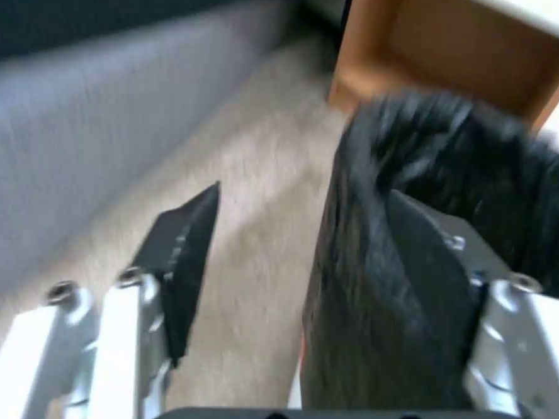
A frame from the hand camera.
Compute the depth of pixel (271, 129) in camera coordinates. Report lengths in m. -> Around 0.678 metres.
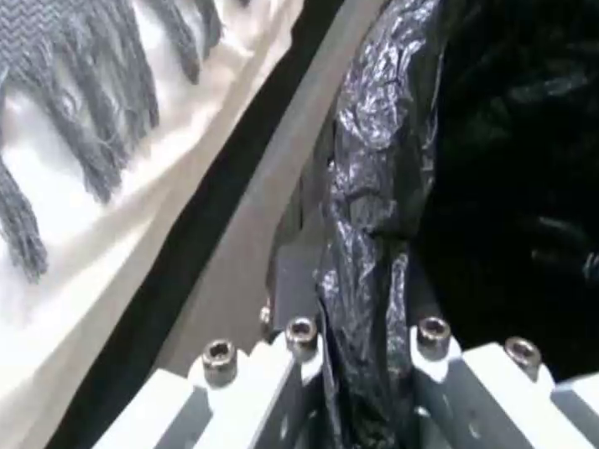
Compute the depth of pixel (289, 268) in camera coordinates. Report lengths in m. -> Around 0.116 metres.
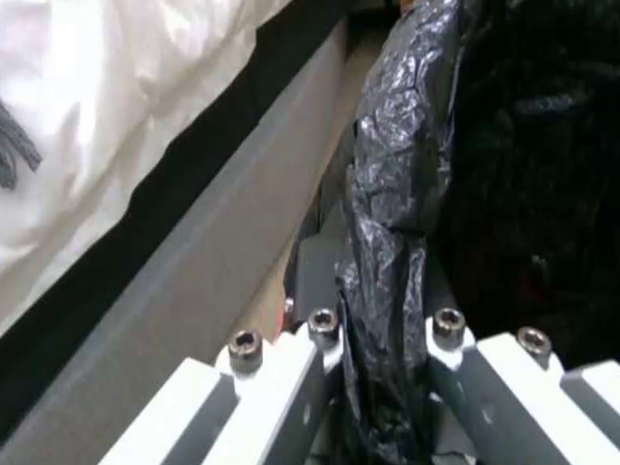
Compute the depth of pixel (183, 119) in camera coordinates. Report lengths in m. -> Around 0.519 metres.
